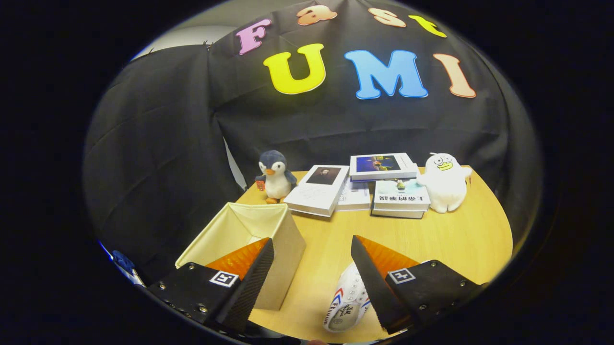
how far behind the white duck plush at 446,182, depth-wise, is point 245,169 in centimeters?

Around 75.9 cm.

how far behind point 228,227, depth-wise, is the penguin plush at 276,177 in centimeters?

Around 20.8 cm.

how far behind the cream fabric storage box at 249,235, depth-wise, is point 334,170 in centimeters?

Around 20.7 cm.

